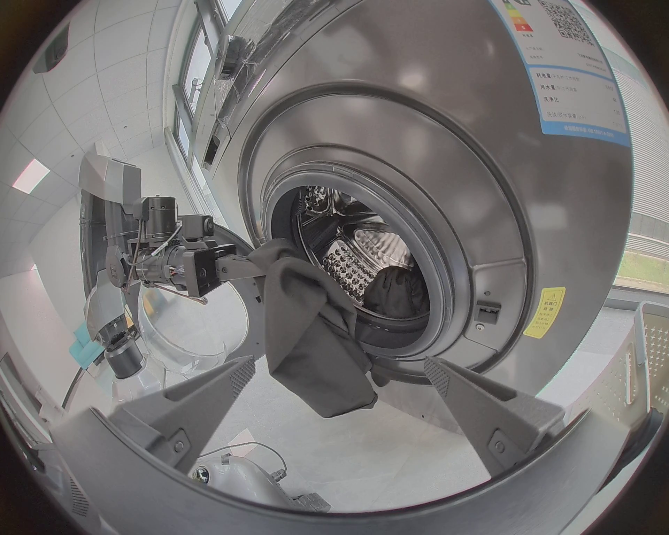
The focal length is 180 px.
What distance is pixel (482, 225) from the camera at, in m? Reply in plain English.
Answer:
About 0.100 metres from the camera.
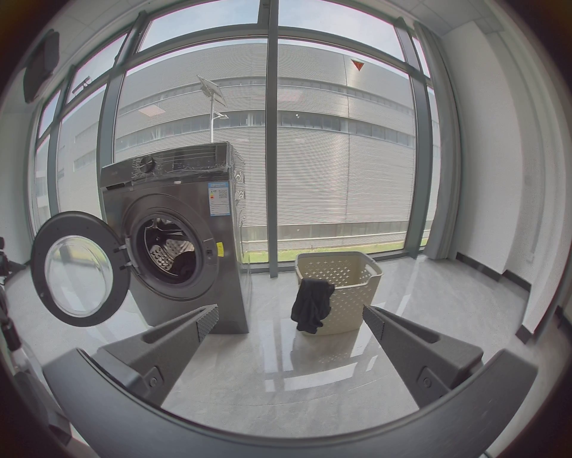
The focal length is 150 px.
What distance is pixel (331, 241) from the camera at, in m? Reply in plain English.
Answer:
About 1.316 metres from the camera.
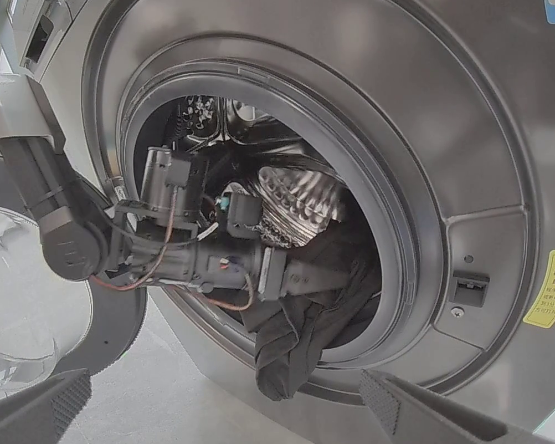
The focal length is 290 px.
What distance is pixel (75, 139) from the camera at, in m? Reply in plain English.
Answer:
About 0.329 metres from the camera.
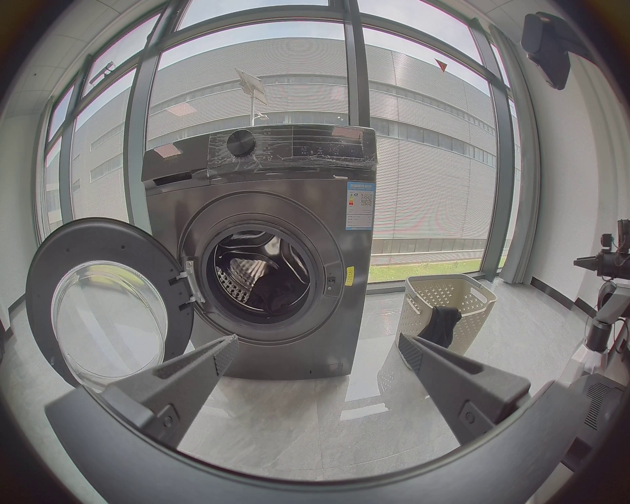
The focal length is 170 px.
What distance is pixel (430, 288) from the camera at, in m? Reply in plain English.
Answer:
About 0.709 metres from the camera.
